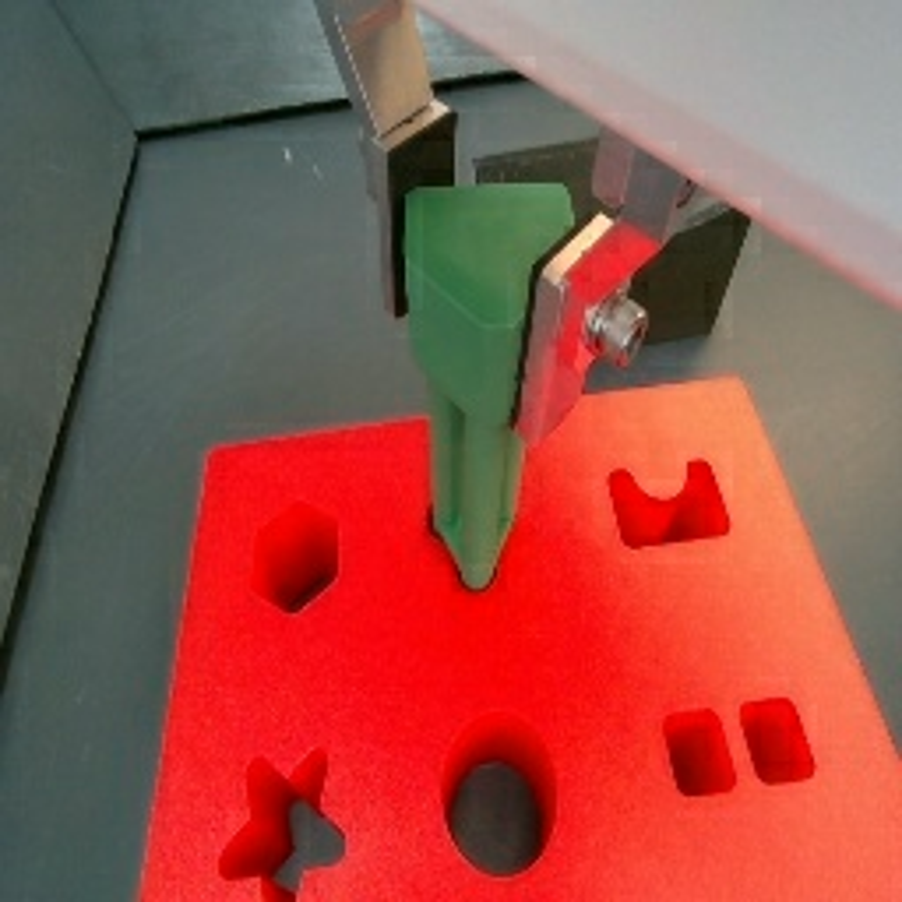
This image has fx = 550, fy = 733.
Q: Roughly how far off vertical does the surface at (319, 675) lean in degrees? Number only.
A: 89
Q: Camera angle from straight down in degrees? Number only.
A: 36
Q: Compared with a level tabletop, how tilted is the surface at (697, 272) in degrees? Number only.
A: 89
